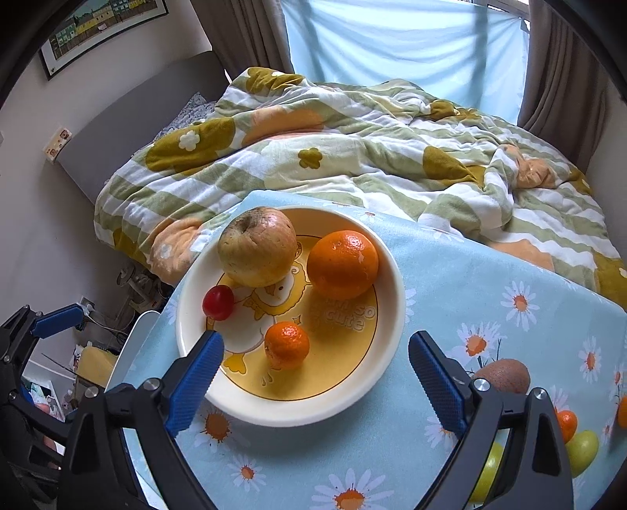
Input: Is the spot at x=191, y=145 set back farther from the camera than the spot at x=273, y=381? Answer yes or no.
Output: yes
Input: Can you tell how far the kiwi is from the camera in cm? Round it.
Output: 13
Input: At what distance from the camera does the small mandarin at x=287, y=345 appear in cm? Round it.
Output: 16
